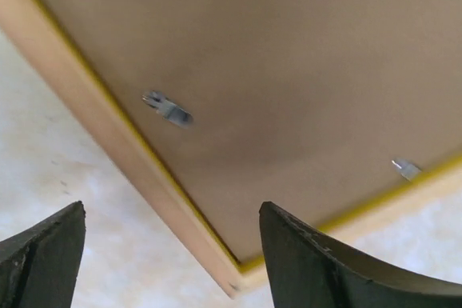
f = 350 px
> How much farther forward along the approach axis is the small metal clip at (168,109) than the fingertips (meters)?
0.042 meters.
> Sideways, where's the small metal clip at (168,109) compared to the fingertips (meters)?
0.002 meters left.
